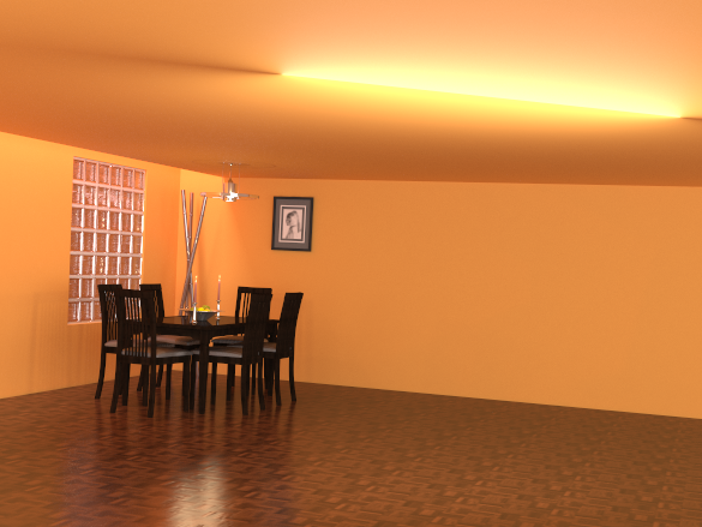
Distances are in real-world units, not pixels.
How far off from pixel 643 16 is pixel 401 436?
3.99 meters

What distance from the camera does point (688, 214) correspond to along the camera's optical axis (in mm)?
8035

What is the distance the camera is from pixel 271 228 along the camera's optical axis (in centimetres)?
910

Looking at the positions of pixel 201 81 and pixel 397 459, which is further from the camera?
pixel 397 459

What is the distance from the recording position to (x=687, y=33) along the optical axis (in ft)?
9.86

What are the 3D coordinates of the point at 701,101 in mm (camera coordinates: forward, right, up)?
(4144, 1329, 613)

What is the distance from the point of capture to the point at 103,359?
23.9 feet

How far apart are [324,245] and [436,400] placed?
5.44 feet

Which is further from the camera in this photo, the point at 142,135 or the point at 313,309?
the point at 313,309

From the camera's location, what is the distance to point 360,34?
10.5 ft

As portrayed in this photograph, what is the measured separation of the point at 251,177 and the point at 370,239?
1162 mm

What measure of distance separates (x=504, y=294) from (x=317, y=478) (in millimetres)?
3761

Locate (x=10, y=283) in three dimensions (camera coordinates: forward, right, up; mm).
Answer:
(7141, -2315, -138)

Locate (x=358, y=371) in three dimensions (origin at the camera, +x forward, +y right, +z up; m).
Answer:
(8.84, 0.06, -0.90)

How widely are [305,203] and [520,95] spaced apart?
4.92 metres

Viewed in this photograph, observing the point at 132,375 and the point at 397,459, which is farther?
the point at 132,375

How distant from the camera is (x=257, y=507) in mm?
4387

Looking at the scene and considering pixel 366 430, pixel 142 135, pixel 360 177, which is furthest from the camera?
pixel 360 177

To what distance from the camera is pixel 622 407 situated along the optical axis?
8.16m

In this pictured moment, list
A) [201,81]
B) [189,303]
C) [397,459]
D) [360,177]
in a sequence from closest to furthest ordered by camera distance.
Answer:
[201,81]
[397,459]
[360,177]
[189,303]

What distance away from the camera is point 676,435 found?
23.2 ft

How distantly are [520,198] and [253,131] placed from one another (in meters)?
3.26

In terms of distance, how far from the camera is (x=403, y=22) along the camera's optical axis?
3009mm
